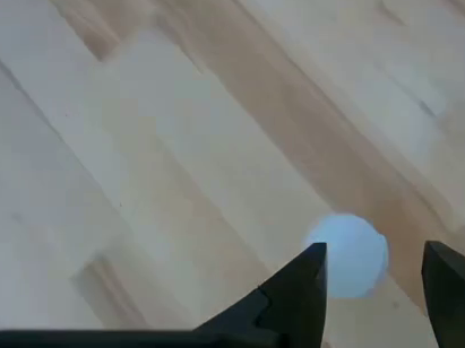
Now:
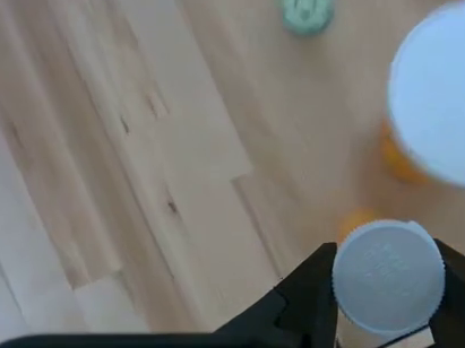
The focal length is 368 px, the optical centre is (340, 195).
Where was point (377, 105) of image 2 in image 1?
out of view
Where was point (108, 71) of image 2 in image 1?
out of view
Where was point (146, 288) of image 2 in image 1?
[196, 14]
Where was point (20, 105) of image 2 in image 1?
out of view
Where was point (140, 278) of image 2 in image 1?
[184, 4]
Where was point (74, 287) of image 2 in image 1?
[100, 53]
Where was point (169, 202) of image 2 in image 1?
out of view
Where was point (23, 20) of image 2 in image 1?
out of view
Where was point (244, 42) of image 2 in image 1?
out of view
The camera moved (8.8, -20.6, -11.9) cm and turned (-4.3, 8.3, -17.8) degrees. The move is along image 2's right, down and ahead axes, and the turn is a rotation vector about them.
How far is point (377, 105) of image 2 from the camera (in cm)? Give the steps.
Match in image 1: out of view, so can't triangulate
Estimated depth ≈ 14.7 cm
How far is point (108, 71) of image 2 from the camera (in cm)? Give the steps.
Match in image 1: out of view, so can't triangulate
Estimated depth ≈ 29.6 cm
